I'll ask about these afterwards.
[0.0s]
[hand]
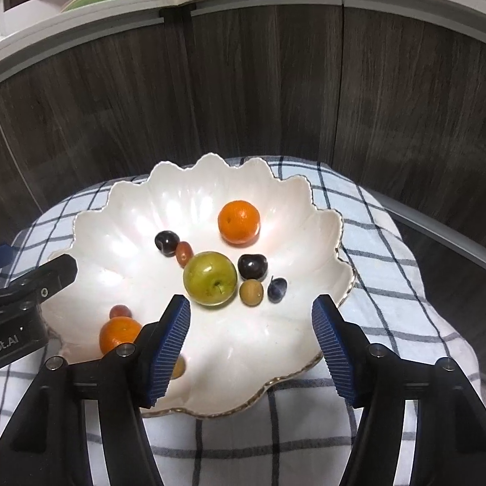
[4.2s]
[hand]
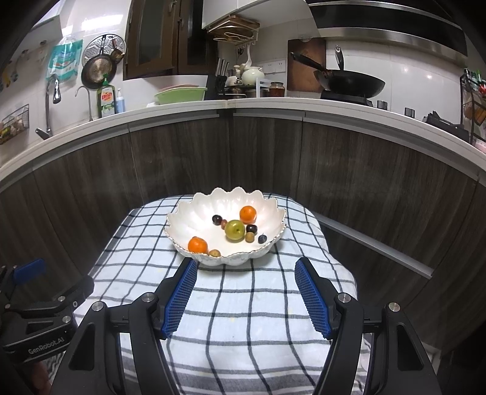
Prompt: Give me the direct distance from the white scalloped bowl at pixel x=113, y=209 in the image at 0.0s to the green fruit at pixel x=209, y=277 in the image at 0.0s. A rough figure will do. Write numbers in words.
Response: Sixteen centimetres.

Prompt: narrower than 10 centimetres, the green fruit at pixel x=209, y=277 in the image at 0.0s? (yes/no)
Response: Yes.

